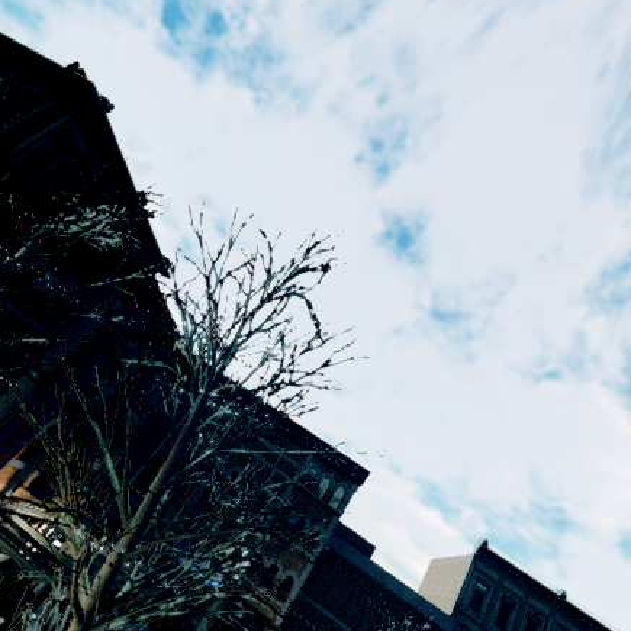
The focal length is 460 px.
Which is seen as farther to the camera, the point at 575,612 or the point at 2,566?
the point at 575,612

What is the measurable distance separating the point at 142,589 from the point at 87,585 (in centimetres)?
73

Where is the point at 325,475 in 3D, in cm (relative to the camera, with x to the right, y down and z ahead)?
(69, 907, 2720)

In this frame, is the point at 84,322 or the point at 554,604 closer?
the point at 84,322

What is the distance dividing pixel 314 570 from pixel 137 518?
23.5 m

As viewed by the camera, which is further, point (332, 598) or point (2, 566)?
point (332, 598)

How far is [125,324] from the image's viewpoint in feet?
42.0

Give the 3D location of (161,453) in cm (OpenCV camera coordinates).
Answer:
(-814, 735, 2612)

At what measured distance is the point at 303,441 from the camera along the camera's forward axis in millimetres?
28023

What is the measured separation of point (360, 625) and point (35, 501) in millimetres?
18834

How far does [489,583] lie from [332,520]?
10.7m

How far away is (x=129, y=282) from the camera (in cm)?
1338

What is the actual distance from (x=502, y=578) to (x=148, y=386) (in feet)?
81.4

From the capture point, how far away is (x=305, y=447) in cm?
2783

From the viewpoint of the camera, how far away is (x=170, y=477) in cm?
690

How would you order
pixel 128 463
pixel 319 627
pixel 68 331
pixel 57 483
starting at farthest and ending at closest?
1. pixel 319 627
2. pixel 57 483
3. pixel 68 331
4. pixel 128 463

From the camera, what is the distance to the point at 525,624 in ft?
88.9

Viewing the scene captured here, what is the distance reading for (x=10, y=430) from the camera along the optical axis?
37.4 feet

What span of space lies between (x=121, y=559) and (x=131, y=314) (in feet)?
24.6

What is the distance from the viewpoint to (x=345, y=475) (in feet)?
89.2

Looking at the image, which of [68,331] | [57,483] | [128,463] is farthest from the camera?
[57,483]

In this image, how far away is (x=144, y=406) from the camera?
59.5 ft

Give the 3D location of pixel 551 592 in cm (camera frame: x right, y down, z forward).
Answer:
(1386, 1609, 2721)
